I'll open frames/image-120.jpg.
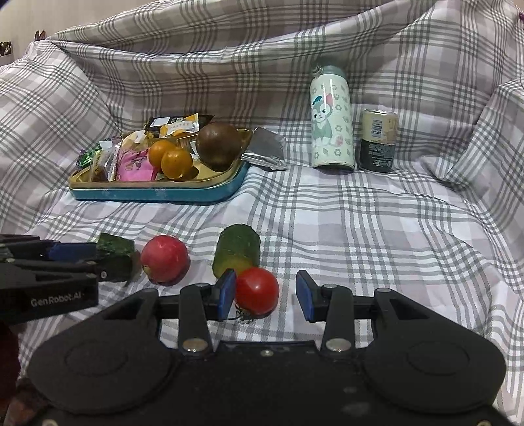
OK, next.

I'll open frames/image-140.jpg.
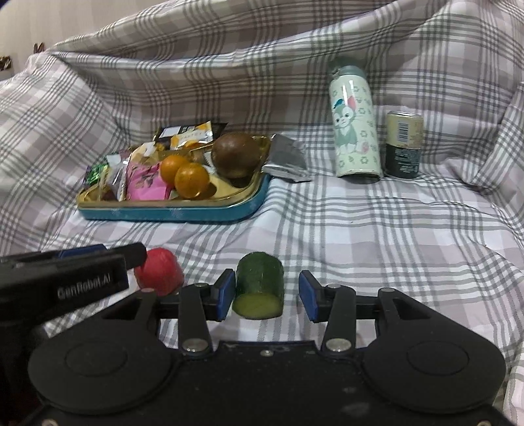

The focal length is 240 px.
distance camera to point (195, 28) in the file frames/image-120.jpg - 33 cm.
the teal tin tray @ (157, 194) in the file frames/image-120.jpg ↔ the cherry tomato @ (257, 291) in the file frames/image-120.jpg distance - 19 cm.
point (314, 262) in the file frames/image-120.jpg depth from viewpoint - 21 cm.
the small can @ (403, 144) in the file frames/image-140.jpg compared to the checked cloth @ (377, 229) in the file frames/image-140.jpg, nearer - The checked cloth.
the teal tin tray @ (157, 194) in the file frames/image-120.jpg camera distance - 28 cm.
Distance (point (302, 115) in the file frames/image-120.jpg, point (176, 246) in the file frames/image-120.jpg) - 33 cm.
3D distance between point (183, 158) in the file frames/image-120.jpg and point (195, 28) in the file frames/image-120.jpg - 29 cm.
